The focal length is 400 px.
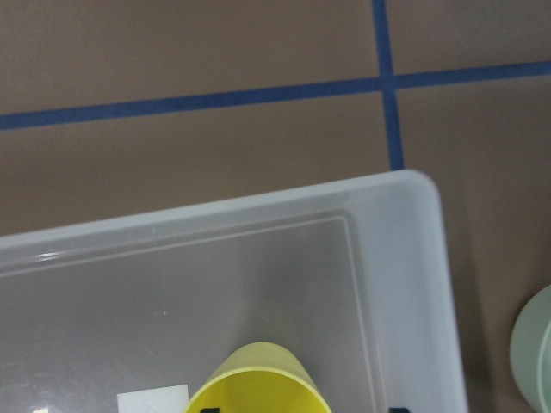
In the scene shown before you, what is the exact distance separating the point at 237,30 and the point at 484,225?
0.706 feet

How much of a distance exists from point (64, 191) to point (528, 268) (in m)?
0.317

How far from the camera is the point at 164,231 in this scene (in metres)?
0.259

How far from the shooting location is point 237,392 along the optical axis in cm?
25.6

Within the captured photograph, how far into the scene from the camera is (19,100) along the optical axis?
258 millimetres

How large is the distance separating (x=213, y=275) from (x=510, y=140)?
22.5 cm

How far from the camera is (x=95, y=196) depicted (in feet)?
0.851

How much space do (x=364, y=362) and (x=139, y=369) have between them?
5.77 inches

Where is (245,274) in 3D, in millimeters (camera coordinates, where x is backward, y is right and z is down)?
(-263, -20, 43)

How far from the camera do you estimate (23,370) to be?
0.251 m

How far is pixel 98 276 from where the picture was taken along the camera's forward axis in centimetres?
25.6

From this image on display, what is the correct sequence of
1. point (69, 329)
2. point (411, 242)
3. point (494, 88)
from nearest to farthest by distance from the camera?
point (411, 242), point (69, 329), point (494, 88)

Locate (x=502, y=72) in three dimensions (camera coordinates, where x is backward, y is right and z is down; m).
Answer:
(-0.281, 0.159, -0.096)

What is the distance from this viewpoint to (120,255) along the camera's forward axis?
0.258 meters

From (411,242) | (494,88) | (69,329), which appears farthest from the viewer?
(494,88)

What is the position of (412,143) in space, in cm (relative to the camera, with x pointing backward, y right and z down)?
(-27.5, 9.4, -4.5)

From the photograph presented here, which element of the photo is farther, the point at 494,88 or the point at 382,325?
the point at 494,88

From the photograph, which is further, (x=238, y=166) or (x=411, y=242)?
(x=238, y=166)

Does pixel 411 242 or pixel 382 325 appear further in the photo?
pixel 382 325

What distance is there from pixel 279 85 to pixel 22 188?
0.589 ft

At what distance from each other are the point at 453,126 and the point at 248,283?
17.7 cm

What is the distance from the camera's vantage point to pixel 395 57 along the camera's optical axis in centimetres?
27.6

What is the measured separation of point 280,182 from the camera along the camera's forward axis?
0.268 meters
